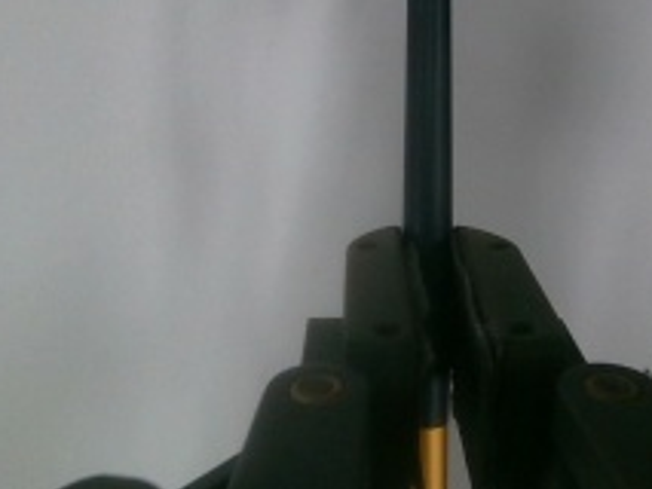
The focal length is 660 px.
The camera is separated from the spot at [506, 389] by 7 cm.
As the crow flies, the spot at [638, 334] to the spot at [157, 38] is 14 cm.
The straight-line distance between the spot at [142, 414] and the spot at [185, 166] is 6 cm.
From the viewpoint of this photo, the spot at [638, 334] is 17 cm away.
